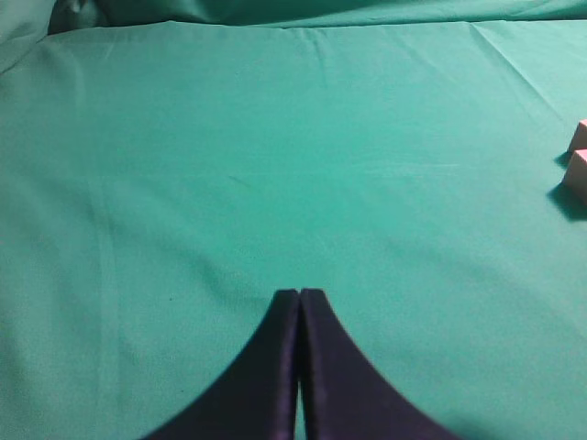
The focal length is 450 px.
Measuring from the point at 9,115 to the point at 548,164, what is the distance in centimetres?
53.3

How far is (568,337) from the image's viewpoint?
0.842 ft

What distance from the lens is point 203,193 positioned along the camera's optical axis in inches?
14.71

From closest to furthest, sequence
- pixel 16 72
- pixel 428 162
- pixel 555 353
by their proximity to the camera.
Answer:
pixel 555 353 < pixel 428 162 < pixel 16 72

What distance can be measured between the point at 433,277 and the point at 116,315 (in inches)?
8.03

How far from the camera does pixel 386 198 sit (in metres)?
0.36

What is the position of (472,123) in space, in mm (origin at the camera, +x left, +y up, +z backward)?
(-172, 78, -435)

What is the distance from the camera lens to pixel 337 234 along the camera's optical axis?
32.8 centimetres

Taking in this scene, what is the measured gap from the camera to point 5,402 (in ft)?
0.80

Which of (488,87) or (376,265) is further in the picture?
(488,87)

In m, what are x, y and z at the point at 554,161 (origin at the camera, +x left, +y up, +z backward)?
(-0.220, 0.037, -0.385)

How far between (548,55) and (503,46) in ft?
0.17

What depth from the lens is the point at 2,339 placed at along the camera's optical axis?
0.905ft

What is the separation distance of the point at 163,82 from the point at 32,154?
6.65 inches

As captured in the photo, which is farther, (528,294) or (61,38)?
(61,38)

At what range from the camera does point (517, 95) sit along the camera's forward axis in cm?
47.3

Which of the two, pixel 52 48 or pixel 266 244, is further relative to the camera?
pixel 52 48

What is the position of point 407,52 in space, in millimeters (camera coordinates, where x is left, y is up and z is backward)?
(-140, 188, -558)

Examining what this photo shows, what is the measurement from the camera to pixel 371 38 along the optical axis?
59.2 cm

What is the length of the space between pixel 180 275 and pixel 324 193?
0.13m

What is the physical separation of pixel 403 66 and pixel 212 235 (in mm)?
331

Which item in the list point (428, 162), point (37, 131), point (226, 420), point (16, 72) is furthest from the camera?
point (16, 72)

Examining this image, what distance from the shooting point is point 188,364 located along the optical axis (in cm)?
25.8
